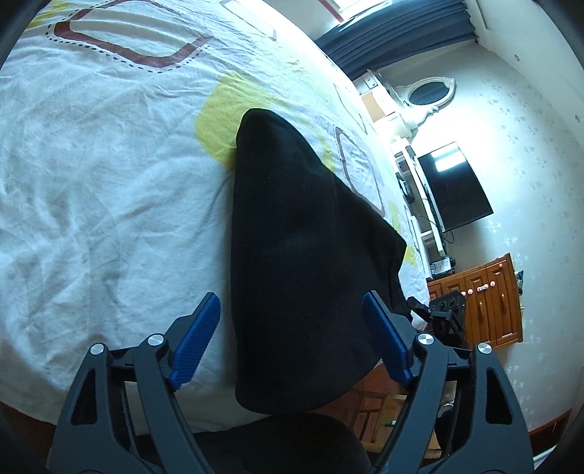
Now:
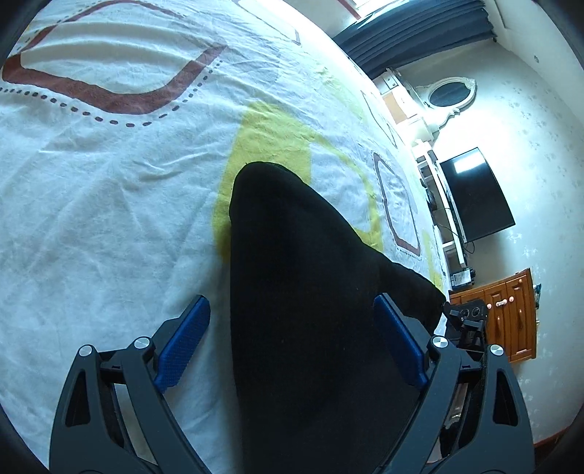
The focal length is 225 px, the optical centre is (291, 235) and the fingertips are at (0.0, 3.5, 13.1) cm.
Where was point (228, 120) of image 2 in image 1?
[211, 78]
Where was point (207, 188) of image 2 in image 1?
[194, 107]
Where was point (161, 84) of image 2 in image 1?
[169, 54]
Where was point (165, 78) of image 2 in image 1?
[171, 51]
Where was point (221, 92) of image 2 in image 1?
[207, 63]
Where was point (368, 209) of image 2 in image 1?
[323, 158]
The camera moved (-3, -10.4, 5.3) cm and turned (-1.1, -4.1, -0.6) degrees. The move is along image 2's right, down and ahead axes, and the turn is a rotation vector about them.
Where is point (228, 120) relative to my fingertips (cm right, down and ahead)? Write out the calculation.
Match in image 1: (211, 78)
Lens distortion: too large to triangulate
Depth: about 16.7 cm
Right of the camera: about -5.4 cm
Down from the camera: about -9.7 cm
Offset = (right, down, depth) - fingertips = (-5.4, -9.7, 16.7) - (0.0, 3.5, 13.1) = (-5.4, -13.2, 3.6) cm
Is that point where the fingertips would close? no
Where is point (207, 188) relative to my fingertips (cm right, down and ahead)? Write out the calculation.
Match in image 1: (194, 107)
Lens distortion: too large to triangulate
Depth: about 13.6 cm
Right of the camera: about -5.4 cm
Down from the camera: about -3.0 cm
Offset = (right, down, depth) - fingertips = (-5.4, -3.0, 13.6) - (0.0, 3.5, 13.1) = (-5.4, -6.5, 0.5) cm
Is that point where the fingertips would close? no
